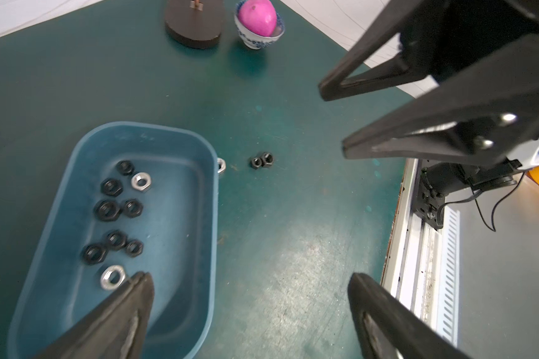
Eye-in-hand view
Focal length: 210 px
**Ignoring left-right and up-down, how far ahead of the fingers along the gripper's pointing direction is the blue-grey storage box at x=213, y=212?**
13.7 cm

